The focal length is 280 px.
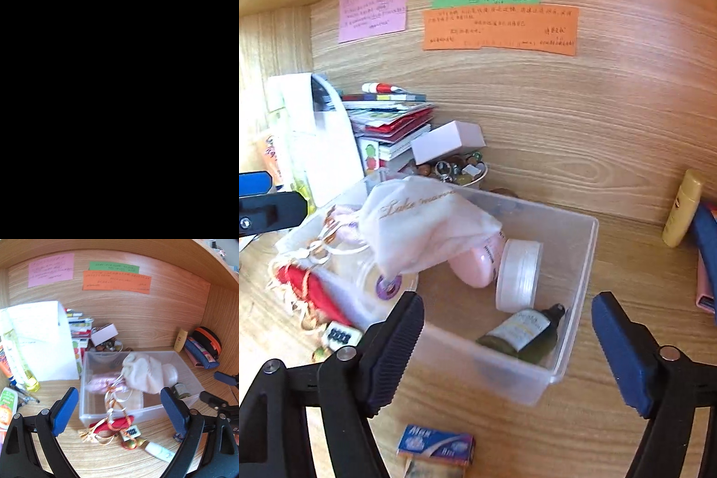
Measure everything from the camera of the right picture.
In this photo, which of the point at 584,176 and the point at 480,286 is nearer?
the point at 480,286

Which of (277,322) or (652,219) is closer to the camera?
(277,322)

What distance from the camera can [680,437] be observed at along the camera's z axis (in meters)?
0.038

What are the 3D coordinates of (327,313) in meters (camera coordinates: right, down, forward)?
(-0.134, 0.067, 0.219)

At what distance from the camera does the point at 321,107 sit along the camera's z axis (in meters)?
0.285

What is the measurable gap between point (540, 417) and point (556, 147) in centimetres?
31.1

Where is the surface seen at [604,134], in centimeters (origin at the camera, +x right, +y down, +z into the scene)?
(15.7, -13.1, 31.1)

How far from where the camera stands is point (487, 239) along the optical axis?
23.8 cm

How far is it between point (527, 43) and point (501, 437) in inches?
15.56

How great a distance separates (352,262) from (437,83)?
0.278 metres

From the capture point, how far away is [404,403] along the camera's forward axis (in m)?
0.185

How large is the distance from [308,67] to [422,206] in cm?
44.7

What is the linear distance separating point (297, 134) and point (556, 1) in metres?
0.387

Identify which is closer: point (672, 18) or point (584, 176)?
point (672, 18)

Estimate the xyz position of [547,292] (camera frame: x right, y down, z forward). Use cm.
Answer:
(6.8, 5.3, 26.9)

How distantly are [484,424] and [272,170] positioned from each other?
19.01 inches

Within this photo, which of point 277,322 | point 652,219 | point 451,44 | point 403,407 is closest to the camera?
point 403,407

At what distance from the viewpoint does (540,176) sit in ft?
1.239

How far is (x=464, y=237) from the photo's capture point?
21.7 centimetres

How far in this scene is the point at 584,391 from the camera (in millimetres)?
186

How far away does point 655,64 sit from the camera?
23.0 cm

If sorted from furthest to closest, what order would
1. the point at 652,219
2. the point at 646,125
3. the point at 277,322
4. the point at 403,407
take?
1. the point at 652,219
2. the point at 646,125
3. the point at 277,322
4. the point at 403,407

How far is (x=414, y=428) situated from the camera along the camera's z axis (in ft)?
0.536
